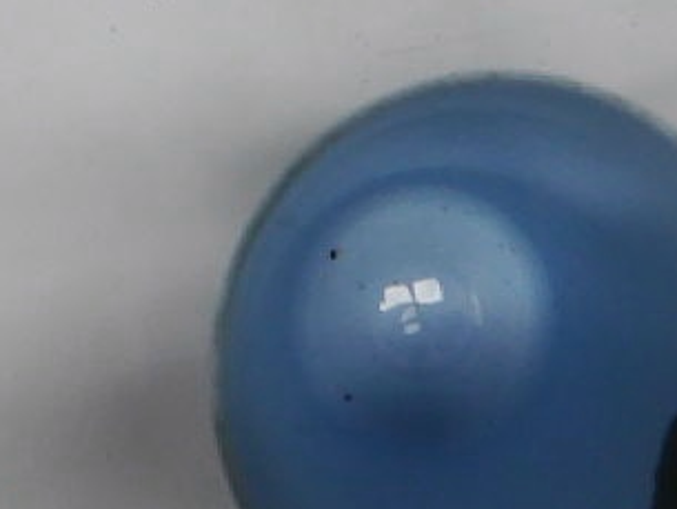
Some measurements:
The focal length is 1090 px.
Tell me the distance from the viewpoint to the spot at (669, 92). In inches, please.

about 8.8 inches

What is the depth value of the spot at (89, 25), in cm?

about 21.6 centimeters

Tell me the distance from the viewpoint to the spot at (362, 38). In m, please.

about 0.220 meters

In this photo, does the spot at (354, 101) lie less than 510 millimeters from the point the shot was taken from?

yes

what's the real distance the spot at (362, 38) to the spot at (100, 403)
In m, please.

about 0.090 meters

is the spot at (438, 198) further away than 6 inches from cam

yes

